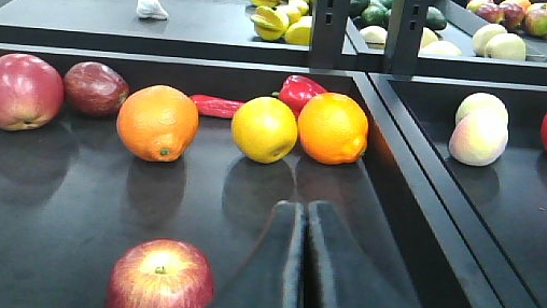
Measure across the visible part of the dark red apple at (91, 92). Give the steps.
True size ≈ 6.9 cm
Edge pixels: (80, 110), (108, 67)
Apparent size = √((108 - 80)² + (110 - 67)²) = 51 px
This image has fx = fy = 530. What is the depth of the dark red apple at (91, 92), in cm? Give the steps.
Distance = focal length × true size / apparent size = 530 × 6.9 / 51 = 71.7 cm
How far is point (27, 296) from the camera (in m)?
0.45
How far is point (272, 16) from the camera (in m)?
1.15
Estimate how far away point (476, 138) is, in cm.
71.4
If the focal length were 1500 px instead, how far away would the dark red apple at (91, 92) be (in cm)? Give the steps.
Distance = focal length × true size / apparent size = 1500 × 6.9 / 51 = 202.9 cm
